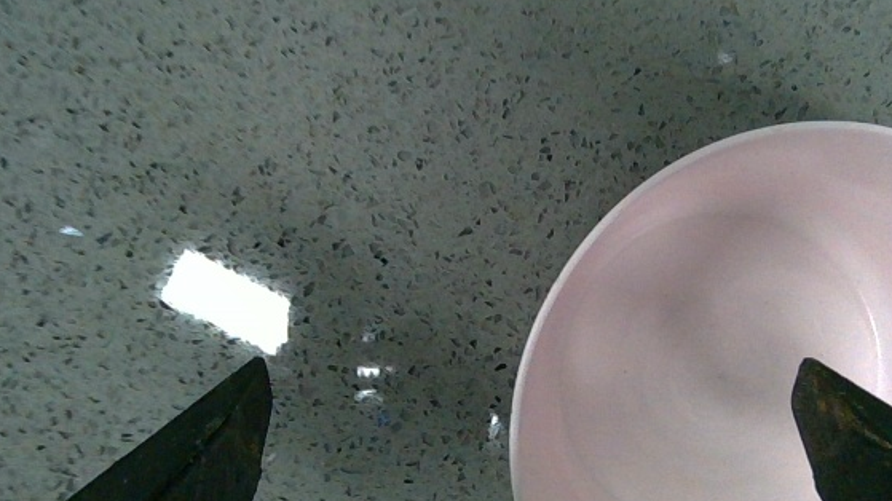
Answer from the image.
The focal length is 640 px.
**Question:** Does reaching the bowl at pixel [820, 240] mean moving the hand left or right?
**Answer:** Right.

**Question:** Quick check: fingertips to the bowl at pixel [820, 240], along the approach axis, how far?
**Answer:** About 5.6 cm.

